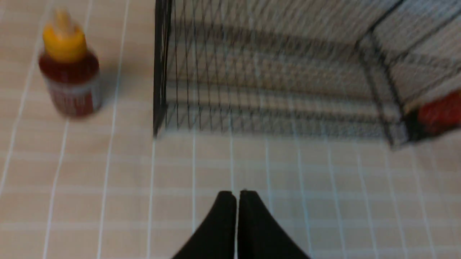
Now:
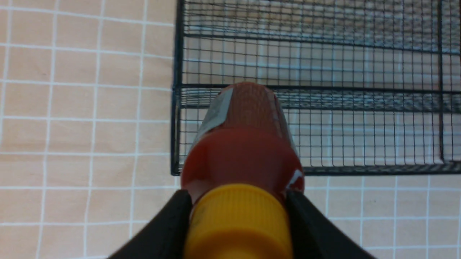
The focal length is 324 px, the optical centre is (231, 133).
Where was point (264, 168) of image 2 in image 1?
out of view
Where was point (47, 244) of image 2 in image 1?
[1, 224]
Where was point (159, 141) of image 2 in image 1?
[134, 125]
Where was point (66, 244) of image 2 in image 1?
[24, 226]
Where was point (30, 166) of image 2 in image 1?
out of view
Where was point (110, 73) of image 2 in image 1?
hidden
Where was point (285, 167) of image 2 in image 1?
moved
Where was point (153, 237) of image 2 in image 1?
on the gripper
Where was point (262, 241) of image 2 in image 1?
moved
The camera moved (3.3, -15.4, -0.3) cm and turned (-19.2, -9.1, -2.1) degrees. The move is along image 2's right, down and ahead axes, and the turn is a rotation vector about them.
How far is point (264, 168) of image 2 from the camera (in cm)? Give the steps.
Match in image 1: out of view, so can't triangulate
Estimated depth ≈ 12.0 cm
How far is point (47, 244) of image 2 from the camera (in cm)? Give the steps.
Match in image 1: (1, 224)
Lens distortion: small
With the camera's turn undone = (1, 224) rotated by (19.2, 9.1, 2.1) degrees = (76, 103)
Disparity in y = 103 − 244 = -141 px
Pixels from centre = 103 − 133 = -30 px
Depth = (focal length × move down − pixels from centre × move ahead) / disparity = (324 × (-15.4) − (-30) × (-0.3)) / (-141) = (-4989.6 − 9) / (-141) = -4998.6 / (-141) = 35.5 cm
